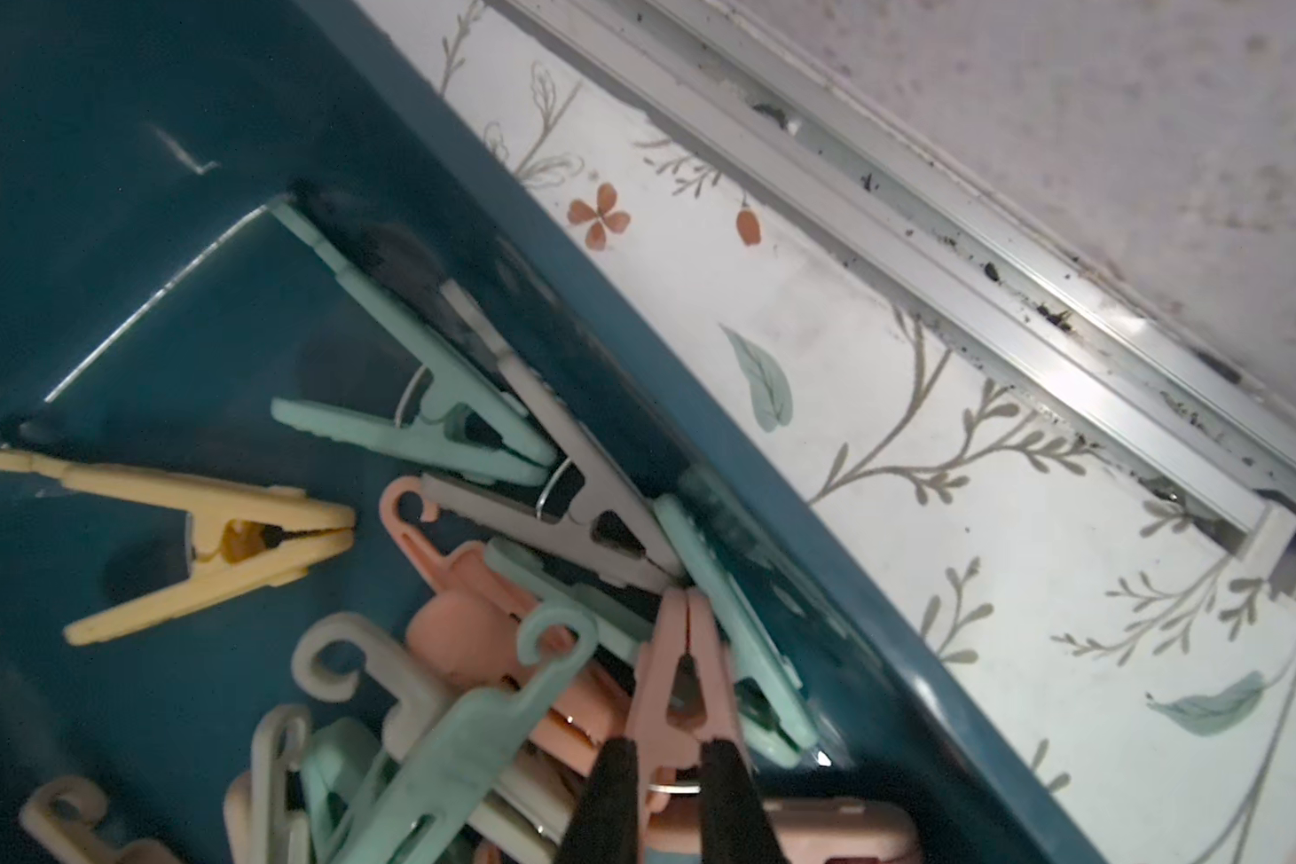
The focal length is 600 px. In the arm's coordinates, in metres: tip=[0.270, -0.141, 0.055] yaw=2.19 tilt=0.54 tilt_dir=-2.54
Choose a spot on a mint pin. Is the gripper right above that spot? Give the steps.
Mint pin: at (738, 655)
Going straight down, the gripper lands at: (672, 744)
Offset right in the image: about 0.014 m
Offset up in the image: about 0.011 m
Image right, in the arm's axes = (cos(yaw), sin(yaw)) = (cos(2.19), sin(2.19)) = (-0.580, 0.814)
Image up, in the arm's axes = (-sin(yaw), cos(yaw)) = (-0.814, -0.580)
Move = offset right * image right + offset up * image up = 0.014 * (-0.580, 0.814) + 0.011 * (-0.814, -0.580) = (-0.017, 0.005) m
Goal = tip + move = (0.270, -0.141) + (-0.017, 0.005) = (0.253, -0.136) m
Length of the move = sqrt((-0.017)^2 + 0.005^2) = 0.018 m
Lined up (within 0.02 m)? 0.018 < 0.02, so yes
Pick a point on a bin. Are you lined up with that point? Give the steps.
Bin: at (101, 102)
Going straight down, the gripper lands at: (672, 744)
Offset right in the image: about -0.098 m
Offset up in the image: about 0.103 m
Image right, in the arm's axes = (cos(yaw), sin(yaw)) = (cos(2.19), sin(2.19)) = (-0.580, 0.814)
Image up, in the arm's axes = (-sin(yaw), cos(yaw)) = (-0.814, -0.580)
Move = offset right * image right + offset up * image up = -0.098 * (-0.580, 0.814) + 0.103 * (-0.814, -0.580) = (-0.027, -0.140) m
Goal = tip + move = (0.270, -0.141) + (-0.027, -0.140) = (0.243, -0.281) m
Length of the move = sqrt((-0.027)^2 + (-0.140)^2) = 0.143 m
Lined up (within 0.02 m)? 0.143 >= 0.02, so no
